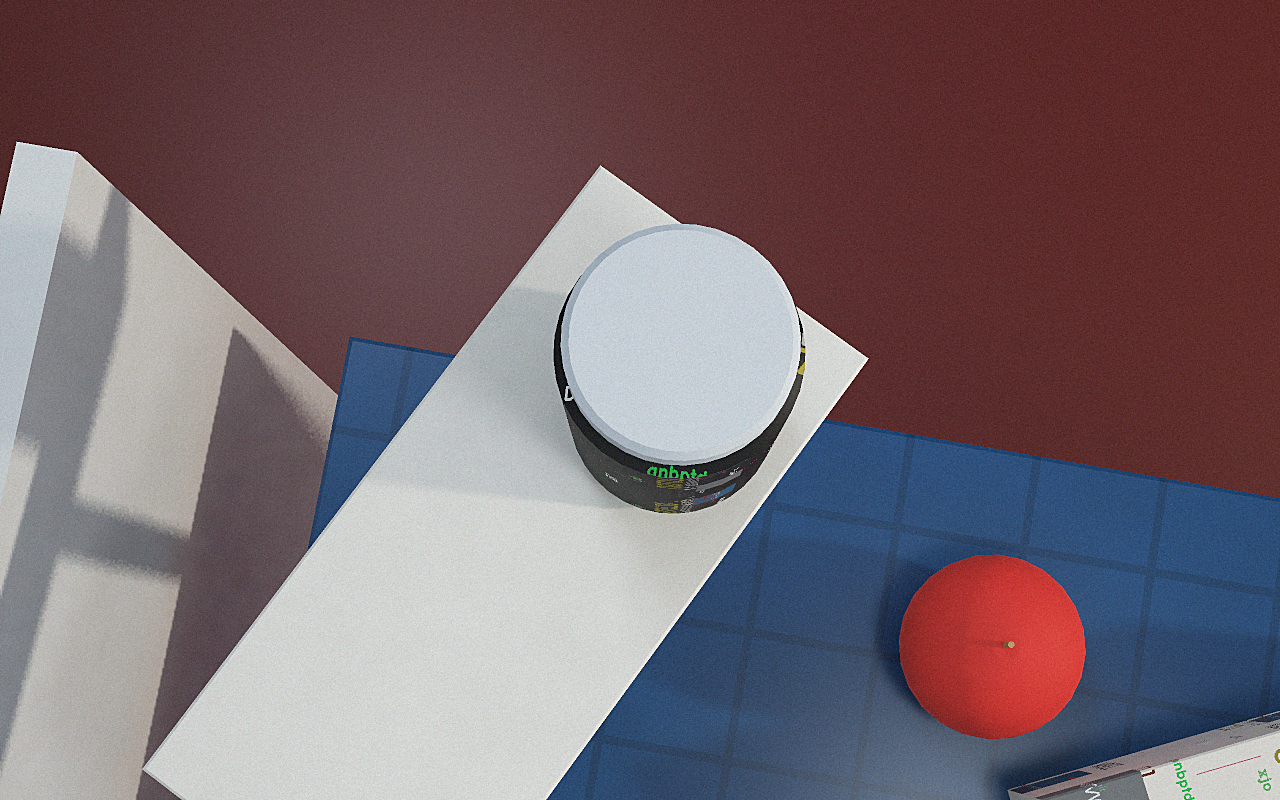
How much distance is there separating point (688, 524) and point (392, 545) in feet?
0.30

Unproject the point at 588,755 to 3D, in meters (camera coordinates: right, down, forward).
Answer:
(-0.022, 0.151, 0.869)

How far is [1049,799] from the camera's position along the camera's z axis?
0.79 m

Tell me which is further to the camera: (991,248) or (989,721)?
(991,248)

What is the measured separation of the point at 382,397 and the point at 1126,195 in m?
0.86

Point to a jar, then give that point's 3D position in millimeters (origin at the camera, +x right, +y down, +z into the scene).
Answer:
(678, 366), at (9, -8, 501)

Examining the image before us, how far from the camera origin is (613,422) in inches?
19.65

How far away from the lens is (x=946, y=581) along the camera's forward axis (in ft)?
2.71

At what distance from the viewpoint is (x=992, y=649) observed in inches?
31.72

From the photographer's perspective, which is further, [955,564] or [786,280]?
[786,280]

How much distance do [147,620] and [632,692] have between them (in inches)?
8.12

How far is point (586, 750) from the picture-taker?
869mm

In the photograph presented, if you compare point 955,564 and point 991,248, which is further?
point 991,248

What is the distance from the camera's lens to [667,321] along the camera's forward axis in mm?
503

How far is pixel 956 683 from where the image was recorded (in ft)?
2.66

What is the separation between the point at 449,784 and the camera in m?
0.62

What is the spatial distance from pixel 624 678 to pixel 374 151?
40.20 inches

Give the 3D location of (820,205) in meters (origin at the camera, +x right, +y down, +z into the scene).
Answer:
(0.140, -0.150, 1.582)
